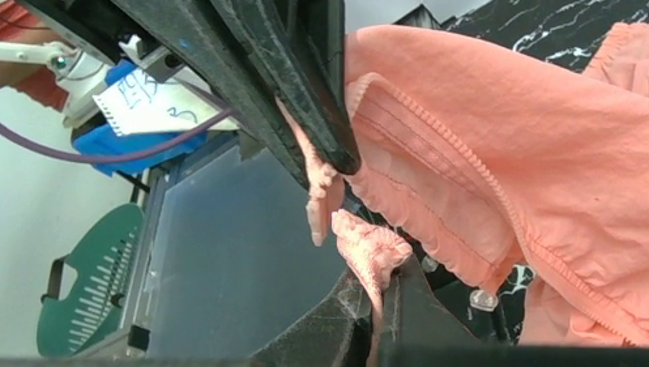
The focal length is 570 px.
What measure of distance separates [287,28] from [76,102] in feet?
4.338

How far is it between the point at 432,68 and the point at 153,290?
0.749 metres

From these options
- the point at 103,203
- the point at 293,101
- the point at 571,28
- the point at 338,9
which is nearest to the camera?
the point at 293,101

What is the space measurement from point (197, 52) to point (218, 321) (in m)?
0.619

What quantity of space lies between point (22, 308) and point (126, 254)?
45.14 inches

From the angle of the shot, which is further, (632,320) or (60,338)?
(60,338)

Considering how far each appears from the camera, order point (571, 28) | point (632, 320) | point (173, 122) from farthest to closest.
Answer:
point (173, 122)
point (571, 28)
point (632, 320)

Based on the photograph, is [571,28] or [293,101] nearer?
[293,101]

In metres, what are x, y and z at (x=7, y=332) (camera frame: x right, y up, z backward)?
(-1.115, -0.534, -2.197)

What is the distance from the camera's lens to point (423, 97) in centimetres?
21.8

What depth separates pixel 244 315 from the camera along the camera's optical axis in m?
0.695

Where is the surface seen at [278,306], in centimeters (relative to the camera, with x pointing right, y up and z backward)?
(-4.9, -14.1, -66.0)

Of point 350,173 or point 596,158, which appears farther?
point 596,158

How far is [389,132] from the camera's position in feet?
0.720

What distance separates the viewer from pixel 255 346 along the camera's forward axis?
2.138ft

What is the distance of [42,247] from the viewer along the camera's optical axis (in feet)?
7.901

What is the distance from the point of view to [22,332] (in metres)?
2.229

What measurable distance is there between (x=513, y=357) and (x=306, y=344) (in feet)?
0.187

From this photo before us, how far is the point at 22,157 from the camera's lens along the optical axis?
98.98 inches

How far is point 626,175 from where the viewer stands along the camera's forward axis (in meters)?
0.252

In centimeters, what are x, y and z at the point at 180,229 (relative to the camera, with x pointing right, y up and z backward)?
(-21.6, -7.1, -91.7)

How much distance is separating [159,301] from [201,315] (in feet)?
0.385

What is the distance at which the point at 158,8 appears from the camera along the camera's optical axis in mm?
148
